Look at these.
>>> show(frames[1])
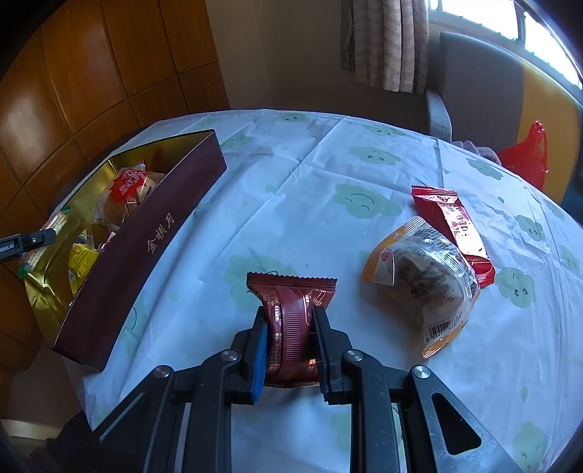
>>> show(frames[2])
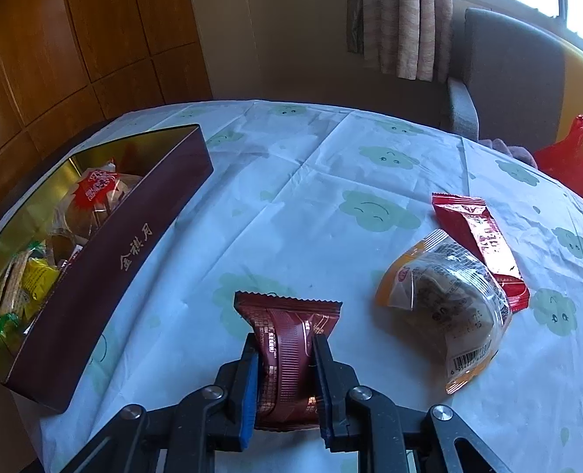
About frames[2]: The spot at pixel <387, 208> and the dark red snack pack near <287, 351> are 159 mm apart.
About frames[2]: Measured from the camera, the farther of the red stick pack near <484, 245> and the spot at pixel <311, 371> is the red stick pack near <484, 245>.
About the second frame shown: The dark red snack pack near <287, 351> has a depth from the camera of 101 mm.
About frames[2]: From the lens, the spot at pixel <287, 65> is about 1260 mm away.
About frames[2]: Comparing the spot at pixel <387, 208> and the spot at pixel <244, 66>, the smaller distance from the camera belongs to the spot at pixel <387, 208>.
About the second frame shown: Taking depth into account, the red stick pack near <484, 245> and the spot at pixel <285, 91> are 1492 mm apart.
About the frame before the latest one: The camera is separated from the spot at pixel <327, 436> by 91 mm.
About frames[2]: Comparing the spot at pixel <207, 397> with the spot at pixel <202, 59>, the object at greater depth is the spot at pixel <202, 59>.
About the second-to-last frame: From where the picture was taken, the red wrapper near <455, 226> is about 157 mm away.
